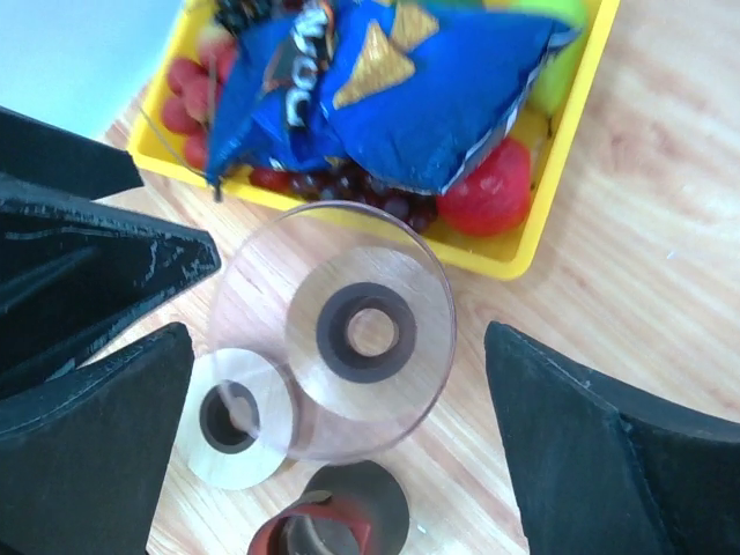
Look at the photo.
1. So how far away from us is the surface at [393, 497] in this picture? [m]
Around 0.390 meters.
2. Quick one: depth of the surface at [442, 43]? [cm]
Close to 32.4 centimeters.
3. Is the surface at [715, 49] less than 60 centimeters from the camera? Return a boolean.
true
